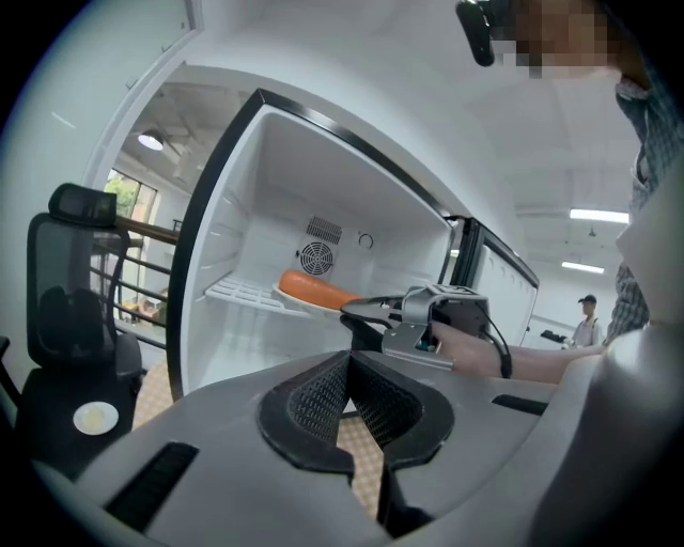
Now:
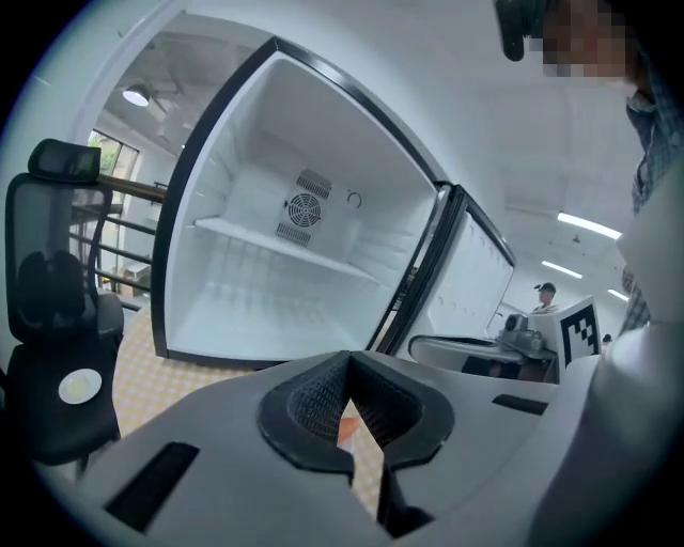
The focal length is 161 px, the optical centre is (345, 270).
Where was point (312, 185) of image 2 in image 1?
[322, 232]
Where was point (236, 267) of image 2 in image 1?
[252, 320]
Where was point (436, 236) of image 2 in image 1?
[455, 275]
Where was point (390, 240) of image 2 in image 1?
[407, 281]
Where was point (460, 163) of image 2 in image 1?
[467, 182]
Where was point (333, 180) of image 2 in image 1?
[343, 224]
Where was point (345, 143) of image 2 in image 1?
[351, 190]
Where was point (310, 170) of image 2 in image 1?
[318, 217]
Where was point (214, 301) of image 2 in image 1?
[231, 356]
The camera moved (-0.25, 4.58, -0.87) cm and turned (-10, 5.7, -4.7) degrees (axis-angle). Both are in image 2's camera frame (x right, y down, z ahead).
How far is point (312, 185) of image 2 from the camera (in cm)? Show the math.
Match in image 1: (322, 232)
Lens distortion: too large to triangulate
Estimated depth ≈ 37.1 cm
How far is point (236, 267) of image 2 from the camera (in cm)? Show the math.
Match in image 1: (252, 320)
Lens distortion: too large to triangulate
Estimated depth ≈ 34.4 cm
